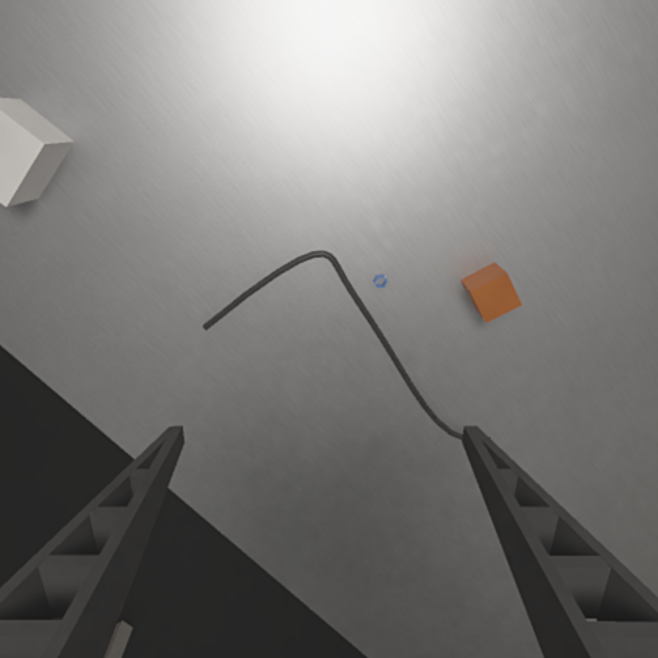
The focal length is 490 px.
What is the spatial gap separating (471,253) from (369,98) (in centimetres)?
13.6

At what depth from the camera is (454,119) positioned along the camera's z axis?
13.34 inches

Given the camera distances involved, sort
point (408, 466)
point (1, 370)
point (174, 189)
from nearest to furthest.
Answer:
point (174, 189)
point (408, 466)
point (1, 370)

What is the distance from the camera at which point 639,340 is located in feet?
1.33

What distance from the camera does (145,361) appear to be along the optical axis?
1.352 ft

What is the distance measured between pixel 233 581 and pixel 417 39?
1.40 metres

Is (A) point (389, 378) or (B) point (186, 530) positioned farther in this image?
(B) point (186, 530)

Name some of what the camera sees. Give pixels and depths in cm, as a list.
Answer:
- block (9, 151): 30.8 cm
- cube (491, 292): 35.9 cm
- nut (377, 277): 37.8 cm

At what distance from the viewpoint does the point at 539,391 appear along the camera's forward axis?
425 mm

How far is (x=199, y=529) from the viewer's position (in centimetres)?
127.8

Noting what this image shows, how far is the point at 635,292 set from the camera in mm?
389

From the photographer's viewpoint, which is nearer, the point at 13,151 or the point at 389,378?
the point at 13,151

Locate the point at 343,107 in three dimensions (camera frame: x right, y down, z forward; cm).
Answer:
(1.0, -15.3, 33.5)

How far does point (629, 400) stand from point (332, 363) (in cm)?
25.8

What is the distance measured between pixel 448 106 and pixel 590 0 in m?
0.10

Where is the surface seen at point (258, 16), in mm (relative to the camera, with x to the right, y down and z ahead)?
(-46, -203, 313)

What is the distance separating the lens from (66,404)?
3.704ft

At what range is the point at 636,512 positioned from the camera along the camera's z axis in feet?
1.56
